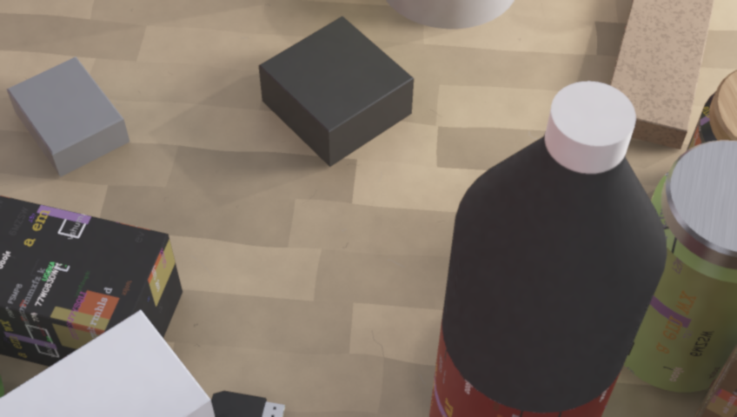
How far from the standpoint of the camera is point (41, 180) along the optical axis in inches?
29.90

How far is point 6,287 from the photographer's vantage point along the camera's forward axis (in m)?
0.630

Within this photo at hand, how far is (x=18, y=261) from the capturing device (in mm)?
640

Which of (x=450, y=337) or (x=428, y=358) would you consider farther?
(x=428, y=358)

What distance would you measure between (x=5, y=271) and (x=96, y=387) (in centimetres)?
11.2

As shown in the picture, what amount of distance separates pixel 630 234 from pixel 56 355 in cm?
38.1

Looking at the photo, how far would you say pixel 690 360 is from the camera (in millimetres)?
632

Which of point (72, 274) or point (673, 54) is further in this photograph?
point (673, 54)

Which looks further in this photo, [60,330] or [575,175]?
[60,330]

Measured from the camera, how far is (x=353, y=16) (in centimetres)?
85.3

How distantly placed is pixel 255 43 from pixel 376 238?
198 millimetres

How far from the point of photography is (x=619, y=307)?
43.2 centimetres

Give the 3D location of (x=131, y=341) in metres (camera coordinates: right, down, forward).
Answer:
(-0.125, 0.071, 0.584)

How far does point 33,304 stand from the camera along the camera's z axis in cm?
62.4

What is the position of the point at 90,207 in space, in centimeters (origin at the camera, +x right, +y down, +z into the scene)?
(-18.8, -0.1, 74.7)

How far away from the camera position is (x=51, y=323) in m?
0.624

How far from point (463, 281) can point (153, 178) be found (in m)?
0.364
